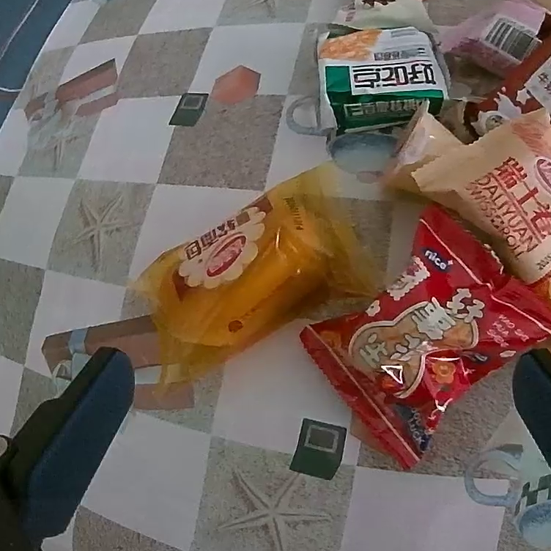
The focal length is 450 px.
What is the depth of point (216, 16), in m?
0.289
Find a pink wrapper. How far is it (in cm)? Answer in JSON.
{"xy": [495, 38], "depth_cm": 20.6}
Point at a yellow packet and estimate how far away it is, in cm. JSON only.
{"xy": [287, 253], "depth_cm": 16.9}
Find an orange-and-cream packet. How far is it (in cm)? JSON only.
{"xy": [515, 184], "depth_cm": 15.7}
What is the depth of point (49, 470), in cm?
6.1
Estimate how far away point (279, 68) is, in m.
0.259
